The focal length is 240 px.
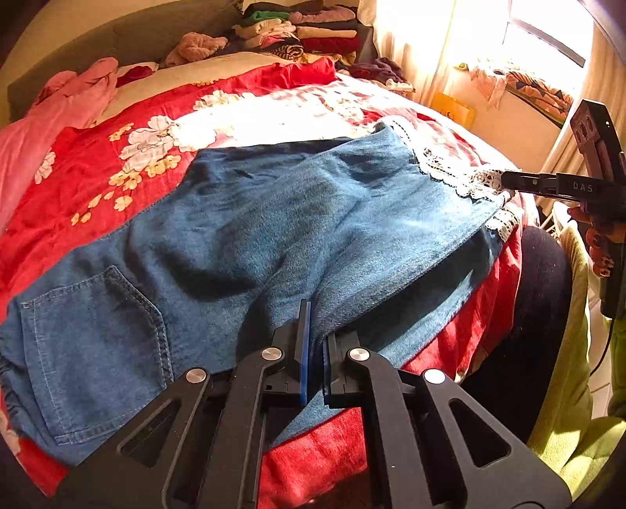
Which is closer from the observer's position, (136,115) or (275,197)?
(275,197)

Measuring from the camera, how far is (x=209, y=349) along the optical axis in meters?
0.12

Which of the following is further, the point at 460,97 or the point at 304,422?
the point at 460,97

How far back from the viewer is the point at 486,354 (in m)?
0.18

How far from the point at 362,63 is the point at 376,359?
6.375 ft

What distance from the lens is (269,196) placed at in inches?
7.00

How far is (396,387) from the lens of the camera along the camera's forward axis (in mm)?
61

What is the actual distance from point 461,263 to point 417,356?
0.09 metres

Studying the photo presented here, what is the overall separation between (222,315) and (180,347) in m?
0.03

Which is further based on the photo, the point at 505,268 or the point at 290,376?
the point at 505,268

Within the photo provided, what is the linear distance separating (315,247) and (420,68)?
1875 mm

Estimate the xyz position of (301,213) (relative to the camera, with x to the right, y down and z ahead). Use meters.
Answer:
(-0.007, -0.026, 0.168)

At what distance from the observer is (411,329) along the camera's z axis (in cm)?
14.4

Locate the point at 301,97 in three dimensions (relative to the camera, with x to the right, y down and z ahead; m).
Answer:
(-0.022, -0.303, 0.412)

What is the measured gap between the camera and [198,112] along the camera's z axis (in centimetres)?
32.1

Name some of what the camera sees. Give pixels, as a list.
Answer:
- curtained window (527, 39)

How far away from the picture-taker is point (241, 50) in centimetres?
123.8

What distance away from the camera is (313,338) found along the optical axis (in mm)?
96
